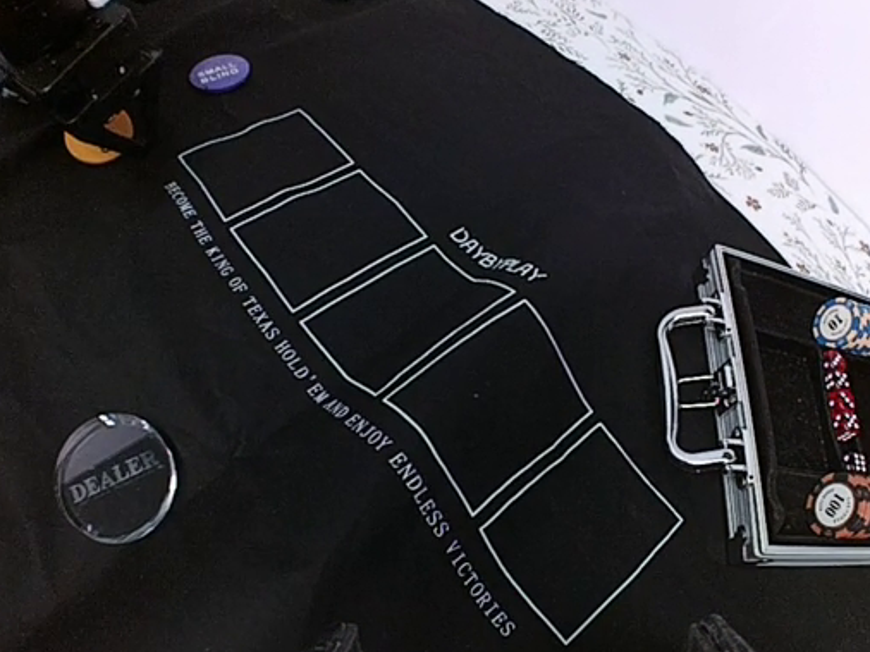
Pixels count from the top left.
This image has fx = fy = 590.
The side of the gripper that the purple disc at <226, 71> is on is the left.
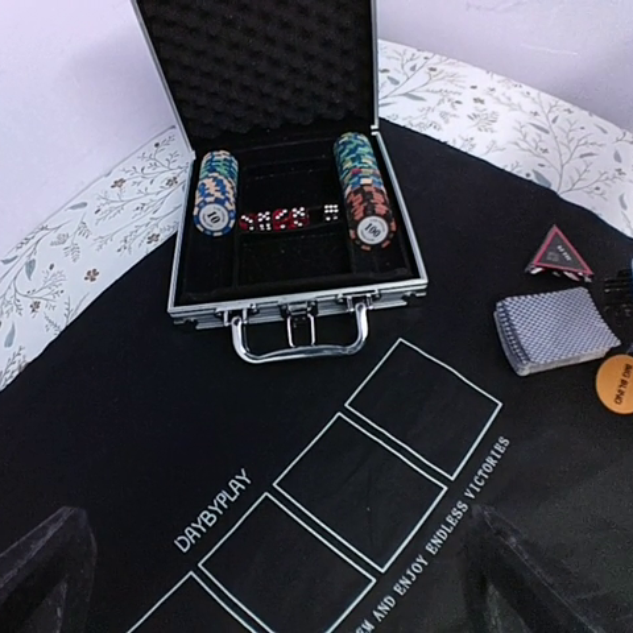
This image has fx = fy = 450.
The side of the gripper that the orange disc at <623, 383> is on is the right.
